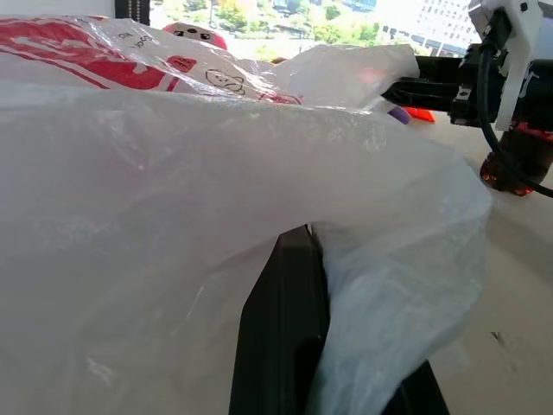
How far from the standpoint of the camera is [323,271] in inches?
2.79

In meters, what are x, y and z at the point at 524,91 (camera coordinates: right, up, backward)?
(0.153, 0.072, -0.214)

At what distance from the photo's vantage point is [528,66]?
0.675 ft

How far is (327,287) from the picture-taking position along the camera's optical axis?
6.8cm

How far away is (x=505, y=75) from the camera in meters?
0.21

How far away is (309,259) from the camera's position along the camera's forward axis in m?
0.07

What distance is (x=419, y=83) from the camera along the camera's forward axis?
252 mm

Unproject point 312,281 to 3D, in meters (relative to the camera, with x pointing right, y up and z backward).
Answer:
(0.007, -0.014, -0.066)

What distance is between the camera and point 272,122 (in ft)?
0.29

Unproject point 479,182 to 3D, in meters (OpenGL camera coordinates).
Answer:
(0.051, 0.006, -0.087)

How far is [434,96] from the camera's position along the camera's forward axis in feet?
0.82

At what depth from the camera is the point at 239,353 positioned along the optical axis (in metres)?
0.07

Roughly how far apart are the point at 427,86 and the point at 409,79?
14mm
